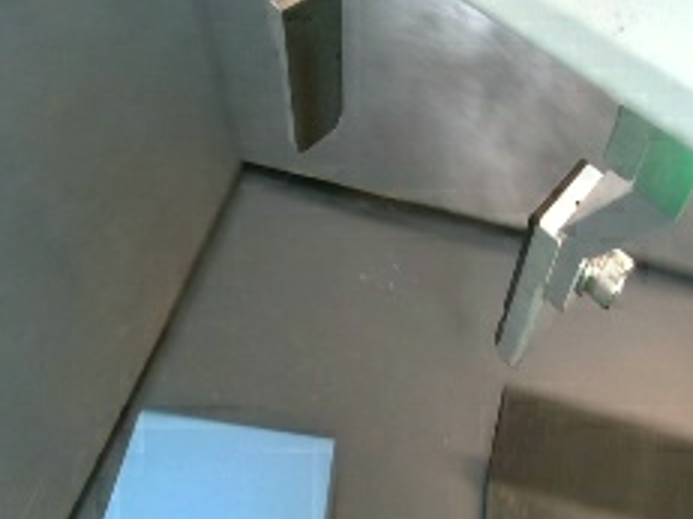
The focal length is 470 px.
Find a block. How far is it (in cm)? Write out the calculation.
Location: (205, 496)
Edges: (119, 483), (327, 516)
Apparent span = sqrt((327 - 119)^2 + (516 - 483)^2) = 211 px
True span: about 9.9 cm
Distance from the camera = focal length * true span / apparent span = 470 * 9.9 / 211 = 22.1 cm
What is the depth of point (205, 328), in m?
0.300
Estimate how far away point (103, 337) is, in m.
0.262
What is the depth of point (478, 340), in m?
0.305
